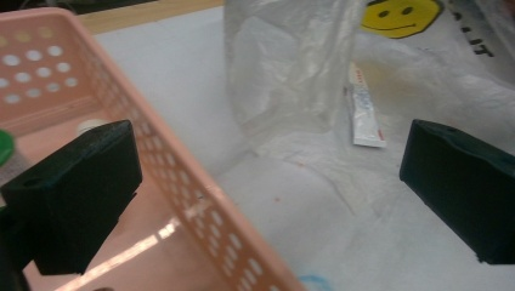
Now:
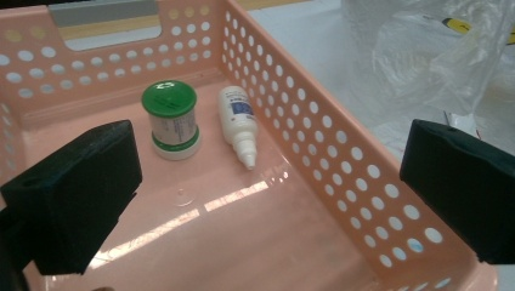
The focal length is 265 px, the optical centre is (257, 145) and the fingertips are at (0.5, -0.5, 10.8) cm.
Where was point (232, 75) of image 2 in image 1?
[103, 105]
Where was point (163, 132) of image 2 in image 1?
out of view
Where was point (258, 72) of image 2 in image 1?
[115, 102]
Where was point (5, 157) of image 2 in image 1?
out of view
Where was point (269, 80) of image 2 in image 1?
[123, 112]
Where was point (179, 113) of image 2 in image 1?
out of view
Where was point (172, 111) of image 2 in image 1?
out of view
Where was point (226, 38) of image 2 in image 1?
[85, 63]
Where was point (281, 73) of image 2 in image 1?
[127, 105]
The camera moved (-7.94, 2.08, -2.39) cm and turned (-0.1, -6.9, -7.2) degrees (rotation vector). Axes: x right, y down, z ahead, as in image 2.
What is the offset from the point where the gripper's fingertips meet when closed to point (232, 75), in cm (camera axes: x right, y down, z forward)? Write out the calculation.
In image 1: (103, 105)
Lens distortion: small
With the camera's turn undone = (103, 105) rotated by (0.1, 6.9, 7.2) degrees = (149, 91)
Shift in x = 149 - 232 = -83 px
Pixels from centre = 149 - 257 = -108 px
Depth = (focal length * move right - pixels from centre * move ahead) / shift = (265 * (-7.94) - (-108) * (-2.39)) / (-83) = (-2104.1 - 258.12) / (-83) = -2362.22 / (-83) = 28.5 cm
Right of the camera = (x - centre x) * depth / focal length = (232 - 257) * 28.5 / 265 = -2.7 cm
Down from the camera = (y - centre y) * depth / focal length = (75 - 145) * 28.5 / 265 = -7.5 cm
Offset = (right, down, depth) - fingertips = (-2.7, -7.5, 28.5) - (0.5, -0.5, 10.8) = (-3.2, -7.0, 17.7) cm
Between the fingers? no
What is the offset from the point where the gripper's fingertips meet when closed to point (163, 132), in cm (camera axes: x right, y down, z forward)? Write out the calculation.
In image 1: out of view, so can't triangulate
Estimated depth: about 19.9 cm
Right of the camera = (x - centre x) * depth / focal length = (163 - 257) * 19.9 / 265 = -7.1 cm
Down from the camera = (y - centre y) * depth / focal length = (132 - 145) * 19.9 / 265 = -1.0 cm
Offset = (right, down, depth) - fingertips = (-7.1, -1.0, 19.9) - (0.5, -0.5, 10.8) = (-7.6, -0.5, 9.1) cm
Between the fingers? no
